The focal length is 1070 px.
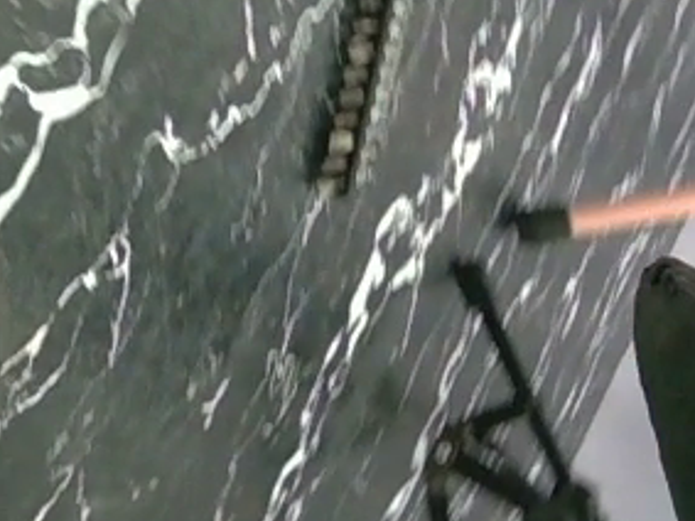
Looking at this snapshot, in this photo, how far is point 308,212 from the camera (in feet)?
1.109

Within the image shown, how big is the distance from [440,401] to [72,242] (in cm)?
31.3

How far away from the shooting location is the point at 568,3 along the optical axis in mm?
449

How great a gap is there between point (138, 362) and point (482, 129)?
0.192m

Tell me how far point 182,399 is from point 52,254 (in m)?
0.092

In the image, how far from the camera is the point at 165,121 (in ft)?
0.850

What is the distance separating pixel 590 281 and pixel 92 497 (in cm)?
44.3

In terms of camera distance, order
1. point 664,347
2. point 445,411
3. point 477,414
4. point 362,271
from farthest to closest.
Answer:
point 477,414 > point 445,411 > point 362,271 > point 664,347

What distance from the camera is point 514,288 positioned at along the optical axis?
1.820ft

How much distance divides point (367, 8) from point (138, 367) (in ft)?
0.398

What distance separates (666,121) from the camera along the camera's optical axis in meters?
0.683

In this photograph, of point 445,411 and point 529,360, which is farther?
point 529,360

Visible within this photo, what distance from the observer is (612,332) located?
0.816m

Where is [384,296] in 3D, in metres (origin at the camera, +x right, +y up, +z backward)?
(0.014, -0.013, -0.418)

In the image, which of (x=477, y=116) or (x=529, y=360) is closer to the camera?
(x=477, y=116)

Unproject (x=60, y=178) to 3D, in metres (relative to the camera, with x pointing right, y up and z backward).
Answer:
(-0.065, 0.019, -0.237)

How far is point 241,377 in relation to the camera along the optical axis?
35.0 cm

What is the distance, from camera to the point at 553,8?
43.6cm

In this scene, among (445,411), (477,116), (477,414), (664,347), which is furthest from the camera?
(477,414)

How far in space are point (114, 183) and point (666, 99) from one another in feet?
1.594

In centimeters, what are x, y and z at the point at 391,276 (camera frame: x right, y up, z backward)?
(1.7, -0.5, -41.6)

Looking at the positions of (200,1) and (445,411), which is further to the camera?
(445,411)

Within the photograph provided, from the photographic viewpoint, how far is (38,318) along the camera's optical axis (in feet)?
0.830
